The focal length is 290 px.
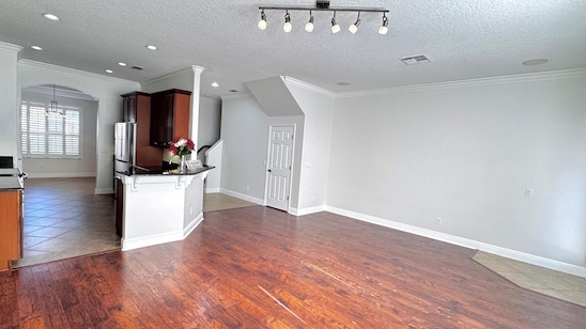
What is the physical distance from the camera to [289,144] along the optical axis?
6444 mm

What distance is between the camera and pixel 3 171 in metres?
3.85

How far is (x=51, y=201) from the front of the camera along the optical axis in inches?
229

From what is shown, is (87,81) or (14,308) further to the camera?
(87,81)

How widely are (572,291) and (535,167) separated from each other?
1.69m

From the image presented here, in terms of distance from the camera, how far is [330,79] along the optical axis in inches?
210

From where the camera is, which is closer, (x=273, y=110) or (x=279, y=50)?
(x=279, y=50)

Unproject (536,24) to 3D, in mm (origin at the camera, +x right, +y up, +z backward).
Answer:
(2177, 1260, -2719)

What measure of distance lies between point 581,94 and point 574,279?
7.99ft

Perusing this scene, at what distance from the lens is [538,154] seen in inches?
170

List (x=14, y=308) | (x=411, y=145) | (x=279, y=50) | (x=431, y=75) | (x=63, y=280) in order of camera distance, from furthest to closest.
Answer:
(x=411, y=145)
(x=431, y=75)
(x=279, y=50)
(x=63, y=280)
(x=14, y=308)

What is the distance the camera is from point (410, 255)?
4.24 metres

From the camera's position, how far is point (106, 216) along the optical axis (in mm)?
4981

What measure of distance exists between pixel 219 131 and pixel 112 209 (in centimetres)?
410

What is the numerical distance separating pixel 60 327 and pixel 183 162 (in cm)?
257

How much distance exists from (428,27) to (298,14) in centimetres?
127

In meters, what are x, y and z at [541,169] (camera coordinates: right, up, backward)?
(3.55, -0.07, -4.28)

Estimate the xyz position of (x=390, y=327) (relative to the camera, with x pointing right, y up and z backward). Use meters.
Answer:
(0.83, -1.39, -2.45)

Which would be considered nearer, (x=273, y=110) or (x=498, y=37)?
(x=498, y=37)

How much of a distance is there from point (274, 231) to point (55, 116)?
890 cm

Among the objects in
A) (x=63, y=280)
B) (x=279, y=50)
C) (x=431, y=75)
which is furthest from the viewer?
(x=431, y=75)

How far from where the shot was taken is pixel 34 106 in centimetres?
869

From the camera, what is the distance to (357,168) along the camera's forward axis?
6.27 metres
